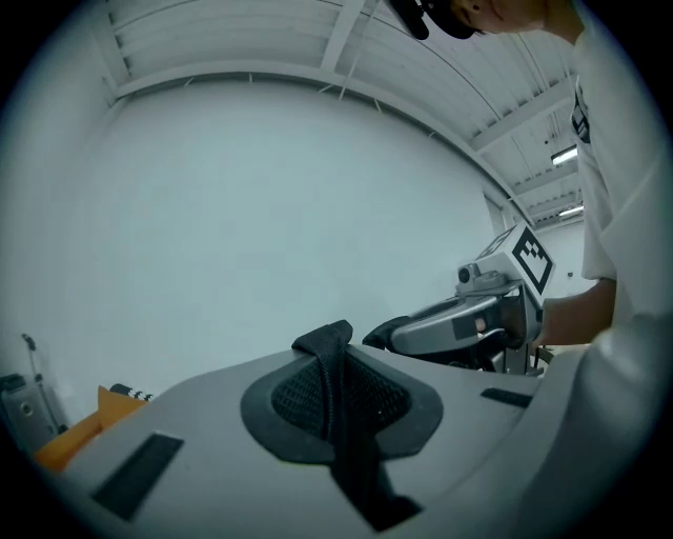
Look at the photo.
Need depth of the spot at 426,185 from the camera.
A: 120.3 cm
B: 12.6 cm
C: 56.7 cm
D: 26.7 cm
A: 120.3 cm
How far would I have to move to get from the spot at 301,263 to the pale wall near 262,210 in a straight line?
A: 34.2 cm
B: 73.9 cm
A: 34.2 cm
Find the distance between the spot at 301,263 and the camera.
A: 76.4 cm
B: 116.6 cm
A: 76.4 cm
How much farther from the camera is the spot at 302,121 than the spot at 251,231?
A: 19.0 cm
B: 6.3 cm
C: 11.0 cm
A: 19.0 cm
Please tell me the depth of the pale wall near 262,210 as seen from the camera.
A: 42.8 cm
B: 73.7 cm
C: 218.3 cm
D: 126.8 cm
B: 73.7 cm
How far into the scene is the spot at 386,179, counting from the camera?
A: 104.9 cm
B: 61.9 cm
A: 104.9 cm
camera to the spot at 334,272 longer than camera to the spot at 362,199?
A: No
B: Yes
A: No
